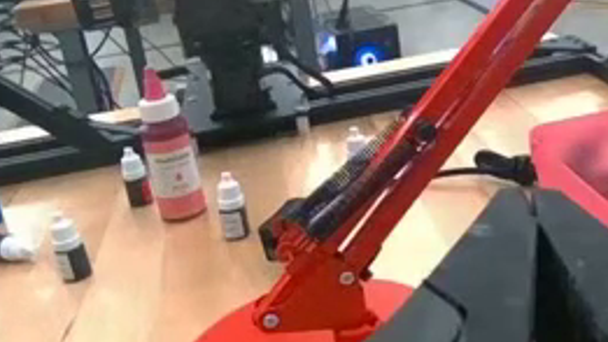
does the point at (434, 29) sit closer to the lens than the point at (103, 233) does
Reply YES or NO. NO
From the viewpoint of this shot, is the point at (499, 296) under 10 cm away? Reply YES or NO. YES
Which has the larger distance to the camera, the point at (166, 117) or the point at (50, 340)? the point at (166, 117)
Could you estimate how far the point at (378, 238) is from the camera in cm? roughly 32.5 cm
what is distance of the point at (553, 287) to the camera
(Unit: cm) roughly 8.3 cm
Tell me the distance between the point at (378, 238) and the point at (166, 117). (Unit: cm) roughly 29.6 cm
